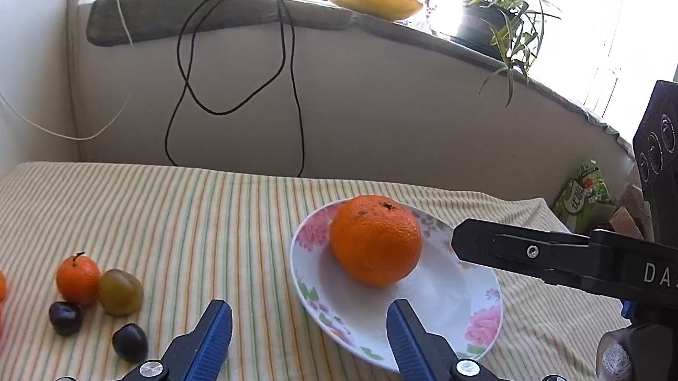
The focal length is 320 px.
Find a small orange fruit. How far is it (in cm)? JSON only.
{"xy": [375, 237], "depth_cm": 22.0}
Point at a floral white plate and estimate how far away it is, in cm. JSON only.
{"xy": [456, 298], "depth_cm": 24.5}
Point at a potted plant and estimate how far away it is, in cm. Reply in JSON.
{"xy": [503, 20], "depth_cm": 39.6}
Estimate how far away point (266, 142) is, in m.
0.533
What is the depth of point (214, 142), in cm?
51.7
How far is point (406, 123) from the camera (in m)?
0.545
